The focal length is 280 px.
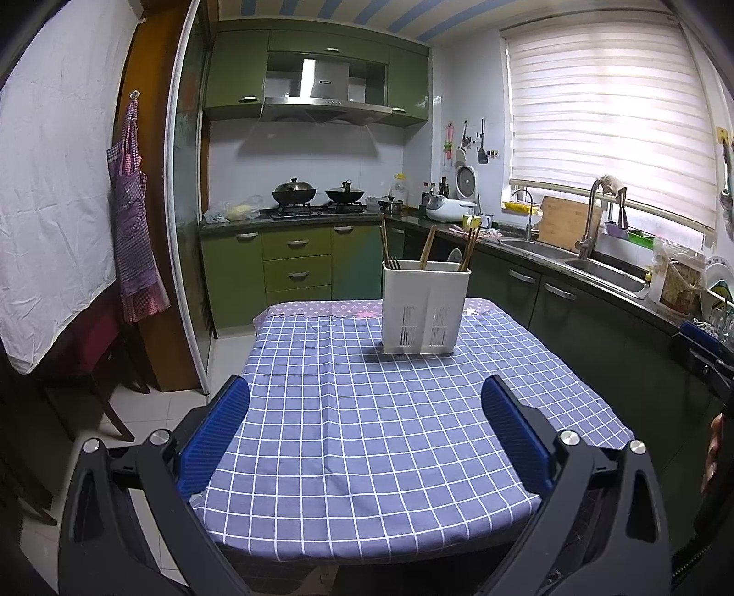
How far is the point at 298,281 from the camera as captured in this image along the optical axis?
1.92 metres

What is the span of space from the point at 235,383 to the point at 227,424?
18 mm

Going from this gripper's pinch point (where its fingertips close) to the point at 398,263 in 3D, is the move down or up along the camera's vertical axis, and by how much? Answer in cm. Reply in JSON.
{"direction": "up", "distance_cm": 9.9}

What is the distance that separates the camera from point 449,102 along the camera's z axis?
1.80m

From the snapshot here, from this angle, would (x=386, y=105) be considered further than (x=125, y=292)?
Yes

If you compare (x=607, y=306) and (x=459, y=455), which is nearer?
(x=459, y=455)

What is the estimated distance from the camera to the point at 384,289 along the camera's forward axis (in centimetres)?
45.8

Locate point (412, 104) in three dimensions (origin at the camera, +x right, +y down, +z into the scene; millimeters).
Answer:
(386, -1590, 1874)

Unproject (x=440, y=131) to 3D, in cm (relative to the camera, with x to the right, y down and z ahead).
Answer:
(62.6, -140.1, 198.2)

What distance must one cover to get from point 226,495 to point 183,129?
162.9 cm

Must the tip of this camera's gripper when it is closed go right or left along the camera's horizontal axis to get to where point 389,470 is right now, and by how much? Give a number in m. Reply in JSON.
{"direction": "right", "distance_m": 0.028}

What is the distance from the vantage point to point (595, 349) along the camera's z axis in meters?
0.70

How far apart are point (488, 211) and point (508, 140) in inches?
20.80

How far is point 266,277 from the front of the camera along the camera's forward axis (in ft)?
5.97

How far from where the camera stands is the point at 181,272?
3.555 ft

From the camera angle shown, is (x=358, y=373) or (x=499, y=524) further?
(x=358, y=373)

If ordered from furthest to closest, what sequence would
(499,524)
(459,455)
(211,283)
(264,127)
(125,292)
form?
(264,127) → (211,283) → (125,292) → (459,455) → (499,524)

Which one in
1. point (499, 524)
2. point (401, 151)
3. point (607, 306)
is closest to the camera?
point (499, 524)

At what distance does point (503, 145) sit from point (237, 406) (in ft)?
6.58

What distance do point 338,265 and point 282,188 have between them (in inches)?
27.59

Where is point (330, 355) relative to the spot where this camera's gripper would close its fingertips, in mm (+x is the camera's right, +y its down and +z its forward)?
(-59, 62, 361)

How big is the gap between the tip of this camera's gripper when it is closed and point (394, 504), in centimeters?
20.4

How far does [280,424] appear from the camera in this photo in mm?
333

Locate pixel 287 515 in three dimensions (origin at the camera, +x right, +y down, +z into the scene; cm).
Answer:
(-7.7, 21.4, 21.3)

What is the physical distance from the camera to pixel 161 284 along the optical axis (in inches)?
41.77

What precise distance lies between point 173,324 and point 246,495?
1.25m

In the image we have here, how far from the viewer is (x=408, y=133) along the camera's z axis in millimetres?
2263
